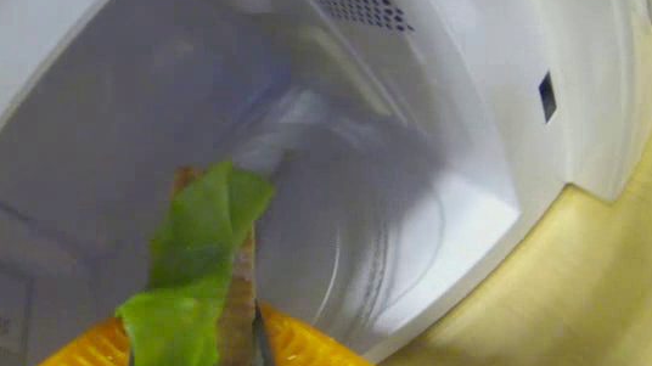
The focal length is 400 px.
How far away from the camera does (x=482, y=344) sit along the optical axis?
183mm

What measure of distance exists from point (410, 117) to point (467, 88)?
0.211 feet

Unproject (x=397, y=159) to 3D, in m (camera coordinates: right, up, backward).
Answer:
(0.041, 0.014, -0.221)

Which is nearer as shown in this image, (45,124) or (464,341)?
(464,341)

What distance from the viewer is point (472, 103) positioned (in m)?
0.128

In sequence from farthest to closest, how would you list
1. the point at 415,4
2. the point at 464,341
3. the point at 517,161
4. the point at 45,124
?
the point at 45,124 → the point at 464,341 → the point at 517,161 → the point at 415,4

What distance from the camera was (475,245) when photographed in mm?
175

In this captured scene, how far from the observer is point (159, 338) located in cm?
9.4

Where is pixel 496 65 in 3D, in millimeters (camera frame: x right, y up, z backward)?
(57, 38, -110)

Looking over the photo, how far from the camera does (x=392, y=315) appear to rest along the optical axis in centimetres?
17.5

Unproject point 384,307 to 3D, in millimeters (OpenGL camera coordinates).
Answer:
(32, -66, -178)

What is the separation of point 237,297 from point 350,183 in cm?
12.1

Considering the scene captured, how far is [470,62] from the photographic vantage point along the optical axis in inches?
4.28

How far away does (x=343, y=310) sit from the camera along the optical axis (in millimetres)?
186

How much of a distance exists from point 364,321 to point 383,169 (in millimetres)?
94

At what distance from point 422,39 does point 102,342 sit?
0.142 m

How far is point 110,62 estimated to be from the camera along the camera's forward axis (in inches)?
9.45

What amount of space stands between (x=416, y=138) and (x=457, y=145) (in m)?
0.039

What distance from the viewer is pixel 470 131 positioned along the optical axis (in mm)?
148

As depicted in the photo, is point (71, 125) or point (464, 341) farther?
point (71, 125)

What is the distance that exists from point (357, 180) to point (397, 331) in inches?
3.92

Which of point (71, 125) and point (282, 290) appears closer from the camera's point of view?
point (282, 290)

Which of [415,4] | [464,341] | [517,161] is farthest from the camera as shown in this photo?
[464,341]
